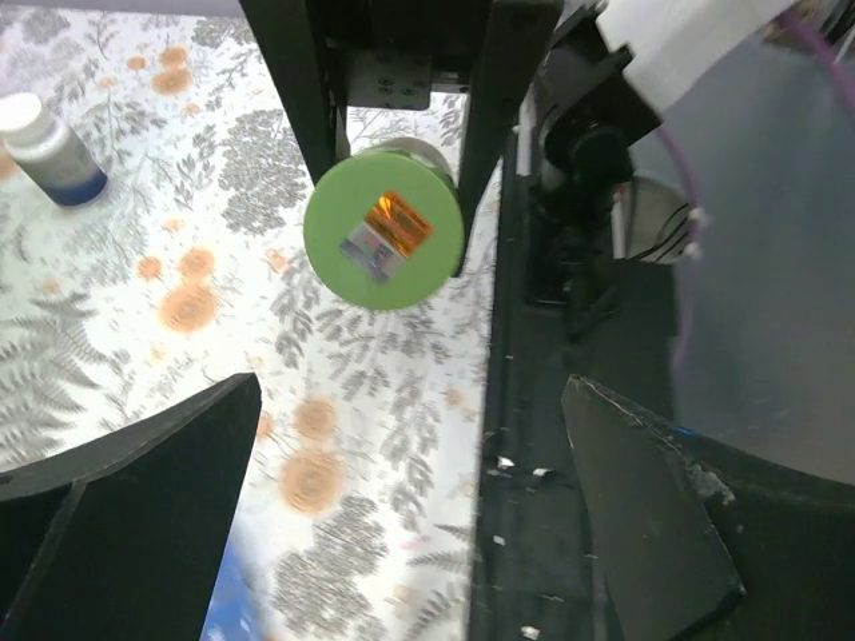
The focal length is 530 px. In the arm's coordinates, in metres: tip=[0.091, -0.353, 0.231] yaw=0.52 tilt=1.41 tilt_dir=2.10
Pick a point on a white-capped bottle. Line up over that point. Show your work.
White-capped bottle: at (46, 147)
Going straight down, the gripper lands at: (424, 522)
Offset right in the image ≈ -0.294 m
Offset up in the image ≈ 0.261 m
Image right, in the arm's axes = (cos(yaw), sin(yaw)) = (cos(0.52), sin(0.52)) = (0.868, 0.497)
Image up, in the arm's axes = (-sin(yaw), cos(yaw)) = (-0.497, 0.868)
Move = offset right × image right + offset up × image up = -0.294 × (0.868, 0.497) + 0.261 × (-0.497, 0.868) = (-0.385, 0.080) m
Goal = tip + move = (0.091, -0.353) + (-0.385, 0.080) = (-0.294, -0.273) m
Distance to move = √((-0.385)² + 0.080²) = 0.393 m
Lined up already (within 0.02 m)? 0.393 ≥ 0.02, so no
